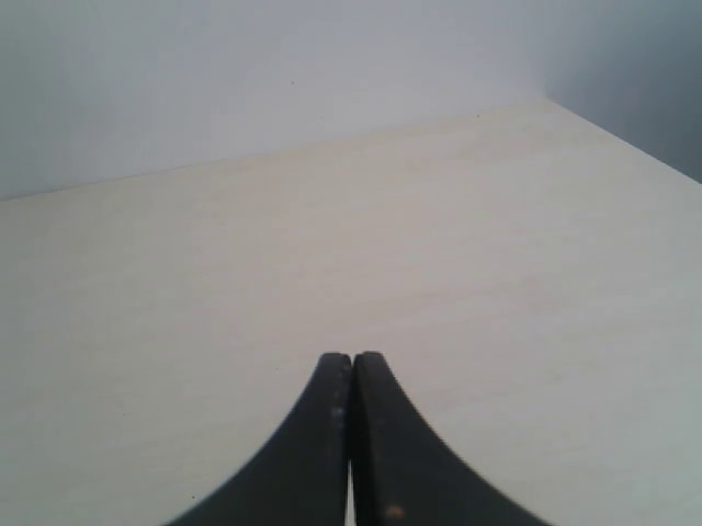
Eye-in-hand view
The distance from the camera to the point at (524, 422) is 322 mm.
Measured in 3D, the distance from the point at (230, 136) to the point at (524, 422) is 485 mm.
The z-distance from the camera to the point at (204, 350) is 398 mm.
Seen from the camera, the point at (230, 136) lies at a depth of 664 mm.
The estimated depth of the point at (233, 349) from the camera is 396 mm.
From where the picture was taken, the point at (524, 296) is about 414 mm away.
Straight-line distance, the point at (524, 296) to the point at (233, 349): 223 mm.
